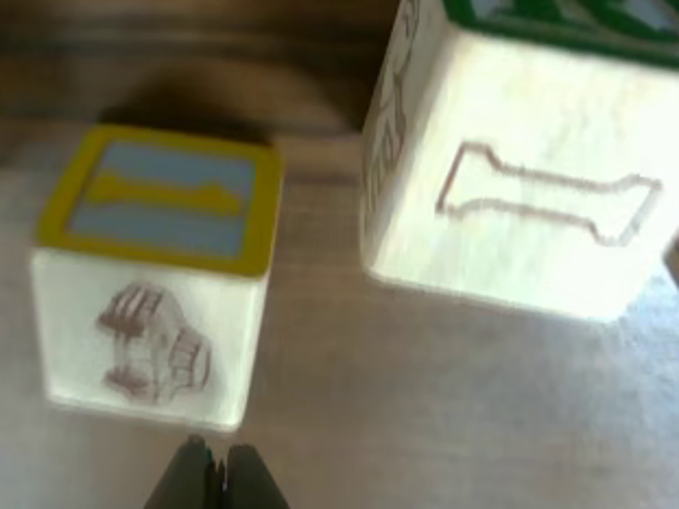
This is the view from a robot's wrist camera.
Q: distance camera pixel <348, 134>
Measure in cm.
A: 10.5 centimeters
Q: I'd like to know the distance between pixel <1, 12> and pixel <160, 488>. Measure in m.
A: 0.067 meters
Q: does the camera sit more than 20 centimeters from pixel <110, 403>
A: no
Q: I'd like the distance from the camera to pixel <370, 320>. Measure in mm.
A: 130 millimeters
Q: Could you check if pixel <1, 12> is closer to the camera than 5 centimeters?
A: no
